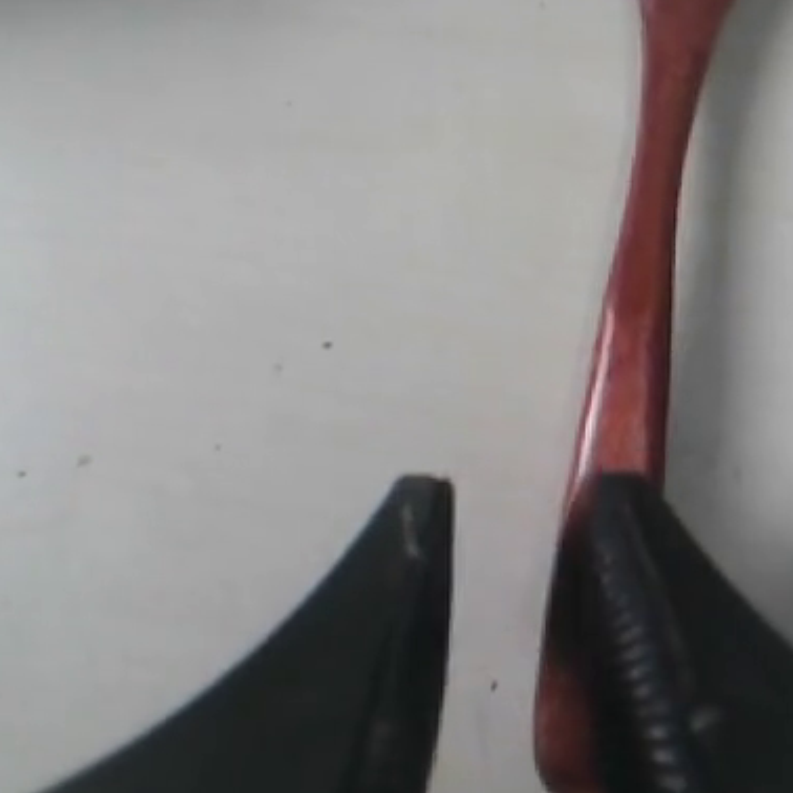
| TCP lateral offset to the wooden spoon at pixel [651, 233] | Right by 2 centimeters |
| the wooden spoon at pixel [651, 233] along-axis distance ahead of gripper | 4 centimeters |
